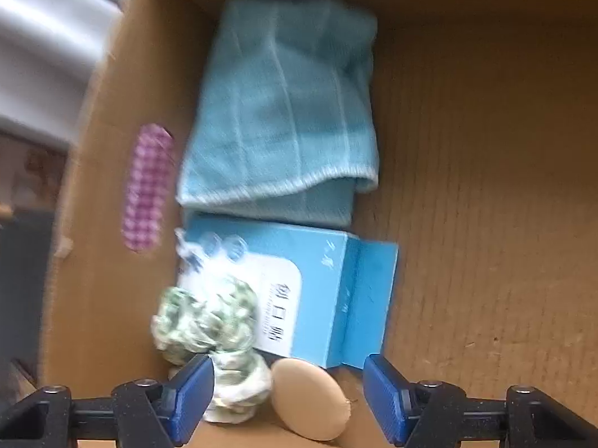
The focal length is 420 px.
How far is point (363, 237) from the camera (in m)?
0.228
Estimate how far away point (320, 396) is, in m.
0.208
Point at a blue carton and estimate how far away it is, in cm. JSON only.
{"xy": [322, 287], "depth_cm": 20.6}
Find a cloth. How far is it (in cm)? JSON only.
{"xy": [281, 142], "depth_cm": 21.5}
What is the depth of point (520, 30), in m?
0.193
